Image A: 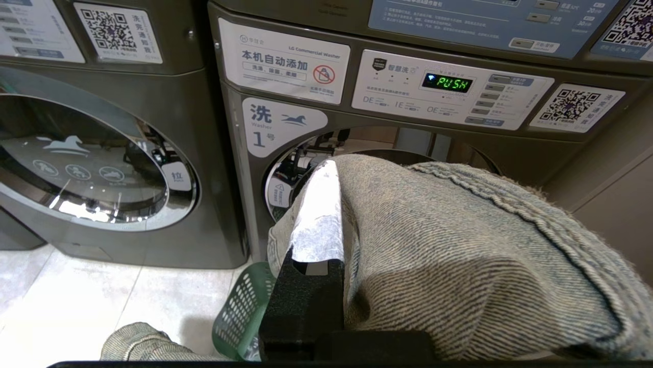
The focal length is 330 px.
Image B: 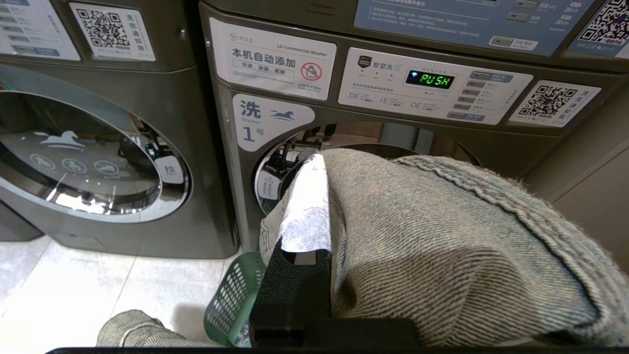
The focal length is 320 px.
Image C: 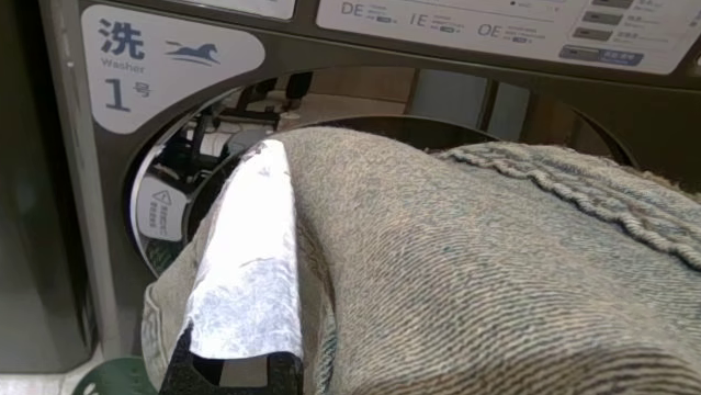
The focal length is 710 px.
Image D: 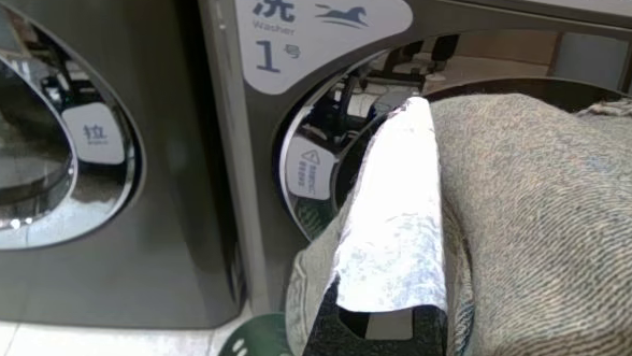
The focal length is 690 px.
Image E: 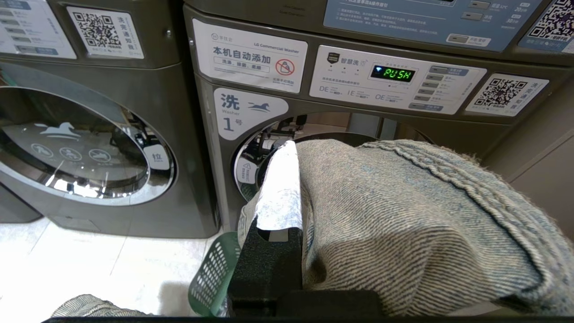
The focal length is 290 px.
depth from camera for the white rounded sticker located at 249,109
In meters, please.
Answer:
0.592 meters, roughly.
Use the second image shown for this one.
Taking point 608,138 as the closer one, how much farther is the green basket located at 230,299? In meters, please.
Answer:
About 0.356 meters further away.
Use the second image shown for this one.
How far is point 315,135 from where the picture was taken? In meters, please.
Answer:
Around 0.616 meters.
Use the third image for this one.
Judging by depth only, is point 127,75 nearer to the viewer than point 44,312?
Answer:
Yes
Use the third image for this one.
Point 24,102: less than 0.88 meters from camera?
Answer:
Yes
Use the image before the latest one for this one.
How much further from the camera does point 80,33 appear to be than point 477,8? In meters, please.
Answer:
Looks like 0.154 meters.
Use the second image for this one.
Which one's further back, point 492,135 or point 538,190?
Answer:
Point 538,190, I'd say.
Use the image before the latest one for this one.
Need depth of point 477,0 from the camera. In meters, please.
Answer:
Close to 0.532 meters.
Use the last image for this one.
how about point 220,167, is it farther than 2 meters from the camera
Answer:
No
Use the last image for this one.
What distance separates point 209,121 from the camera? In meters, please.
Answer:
It's roughly 0.649 meters from the lens.
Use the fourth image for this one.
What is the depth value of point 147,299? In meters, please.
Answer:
1.175 meters, roughly.
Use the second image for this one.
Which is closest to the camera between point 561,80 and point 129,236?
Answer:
It looks like point 561,80 is nearer.
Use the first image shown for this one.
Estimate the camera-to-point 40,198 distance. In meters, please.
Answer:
Around 0.848 meters.
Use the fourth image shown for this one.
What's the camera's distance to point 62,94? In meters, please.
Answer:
The camera is 0.767 meters from point 62,94.
